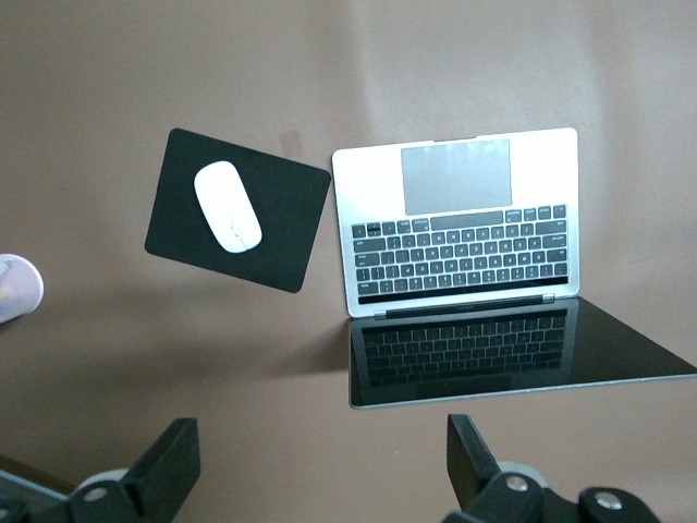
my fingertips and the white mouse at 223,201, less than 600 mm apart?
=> Yes.
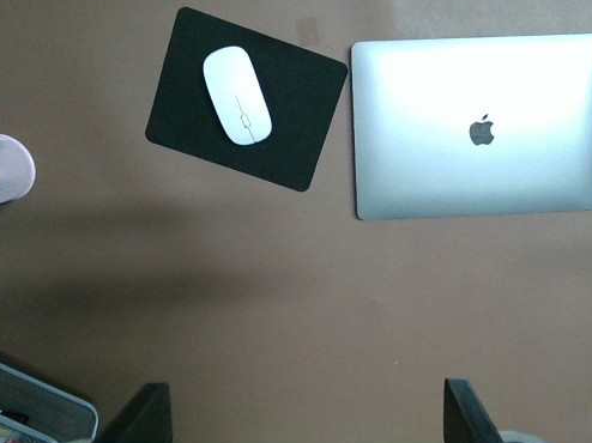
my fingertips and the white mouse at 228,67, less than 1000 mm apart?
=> Yes.
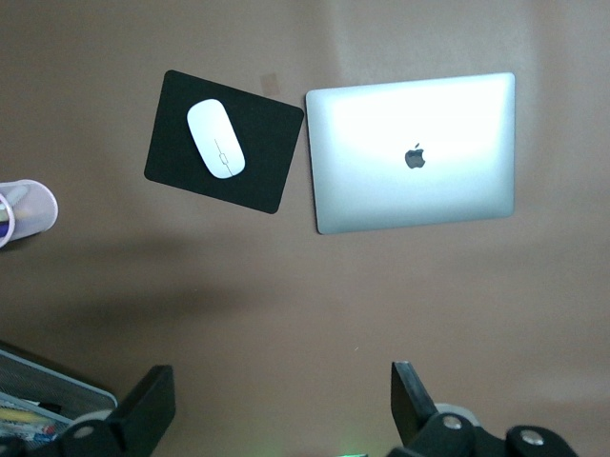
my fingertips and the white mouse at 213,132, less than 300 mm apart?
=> No.
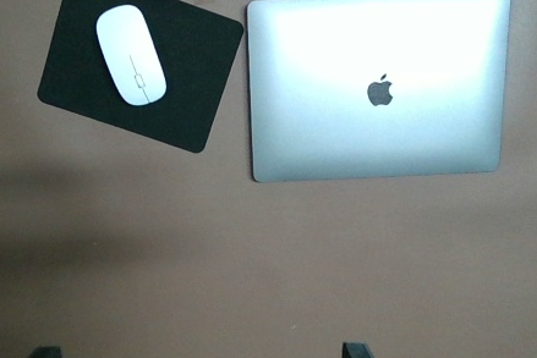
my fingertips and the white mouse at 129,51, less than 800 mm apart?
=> Yes.
